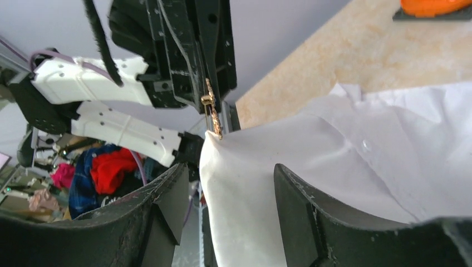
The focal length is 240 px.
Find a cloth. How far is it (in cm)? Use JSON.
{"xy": [113, 164], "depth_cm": 70.6}
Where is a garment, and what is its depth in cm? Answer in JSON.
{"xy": [63, 176], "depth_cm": 247.9}
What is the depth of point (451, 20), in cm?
38.5
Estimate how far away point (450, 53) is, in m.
0.361
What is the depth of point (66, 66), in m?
0.359
